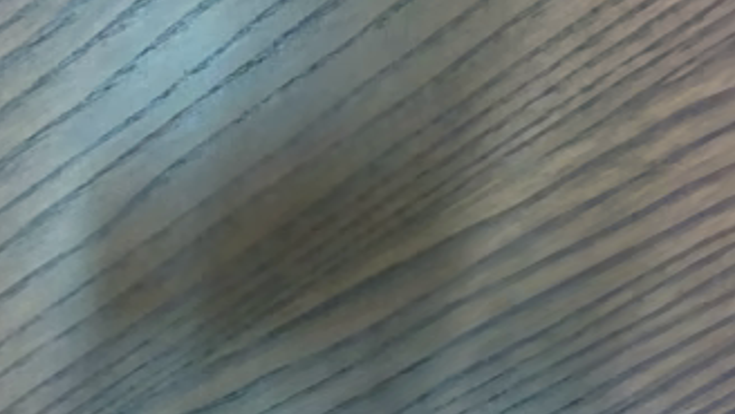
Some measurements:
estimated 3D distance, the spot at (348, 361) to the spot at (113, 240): 7.3 cm
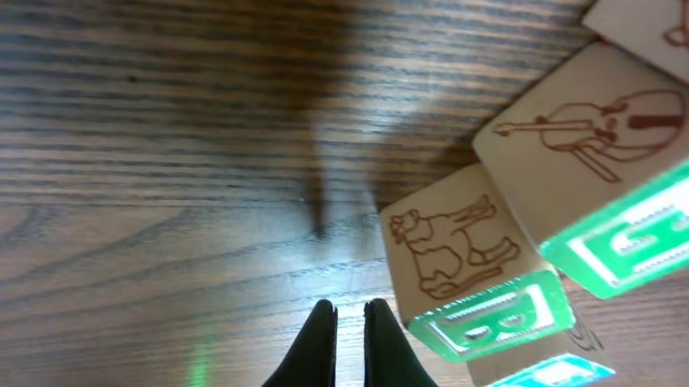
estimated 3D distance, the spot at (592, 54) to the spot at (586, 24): 0.6 cm
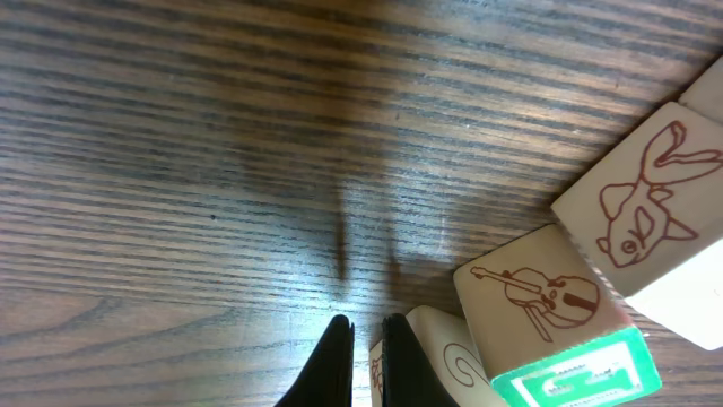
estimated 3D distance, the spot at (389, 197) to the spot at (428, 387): 4.0 cm
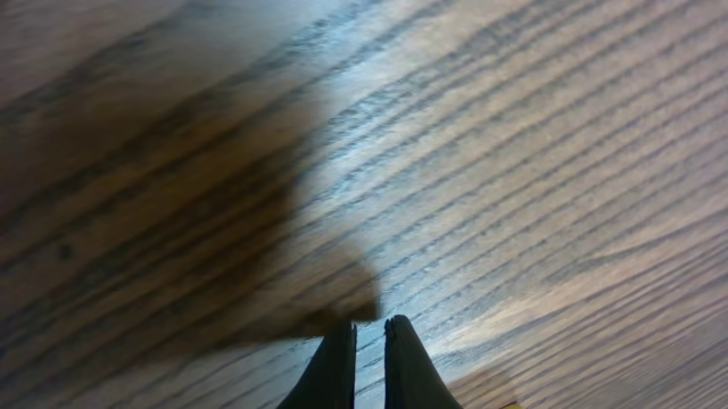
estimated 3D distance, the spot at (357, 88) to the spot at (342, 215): 3.1 cm
